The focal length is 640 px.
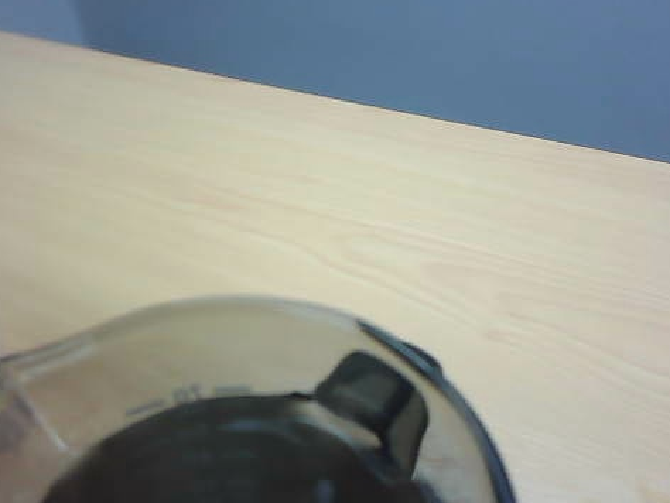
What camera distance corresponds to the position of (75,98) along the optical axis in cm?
63.5

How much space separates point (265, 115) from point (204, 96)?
76mm

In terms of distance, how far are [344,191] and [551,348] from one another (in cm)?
19.9

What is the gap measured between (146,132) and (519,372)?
39.3cm

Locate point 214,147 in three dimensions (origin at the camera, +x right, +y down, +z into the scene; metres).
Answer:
(-0.104, -0.090, 0.552)

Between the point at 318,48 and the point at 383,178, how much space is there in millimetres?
1508

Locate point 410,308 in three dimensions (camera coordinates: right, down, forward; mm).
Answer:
(46, 35, 390)

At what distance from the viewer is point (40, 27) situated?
2.21 metres

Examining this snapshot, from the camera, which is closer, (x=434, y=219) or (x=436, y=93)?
(x=434, y=219)

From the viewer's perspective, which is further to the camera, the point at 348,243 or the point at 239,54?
the point at 239,54

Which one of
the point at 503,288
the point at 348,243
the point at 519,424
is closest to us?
the point at 519,424

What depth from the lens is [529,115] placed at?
1.76 meters

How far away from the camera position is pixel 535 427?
0.32 m

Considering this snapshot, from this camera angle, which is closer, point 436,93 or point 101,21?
point 436,93

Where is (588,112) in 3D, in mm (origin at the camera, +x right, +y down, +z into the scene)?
(651, -358, 1680)

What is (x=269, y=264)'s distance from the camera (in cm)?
42.7

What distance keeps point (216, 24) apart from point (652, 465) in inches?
77.57

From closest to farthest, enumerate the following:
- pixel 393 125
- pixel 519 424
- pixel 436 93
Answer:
pixel 519 424
pixel 393 125
pixel 436 93

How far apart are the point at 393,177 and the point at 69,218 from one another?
248 millimetres

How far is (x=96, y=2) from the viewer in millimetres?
2210

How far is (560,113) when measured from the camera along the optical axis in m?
1.72

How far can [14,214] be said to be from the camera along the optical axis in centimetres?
48.4

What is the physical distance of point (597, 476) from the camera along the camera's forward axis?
30.1 centimetres
